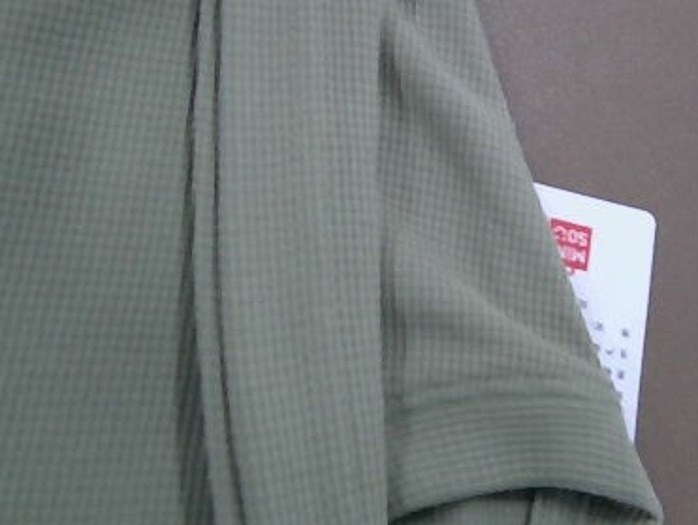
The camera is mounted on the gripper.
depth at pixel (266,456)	0.165 meters.
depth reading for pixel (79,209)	0.174 meters.
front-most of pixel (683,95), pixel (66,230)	Pixel (66,230).
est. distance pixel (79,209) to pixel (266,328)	0.043 meters.
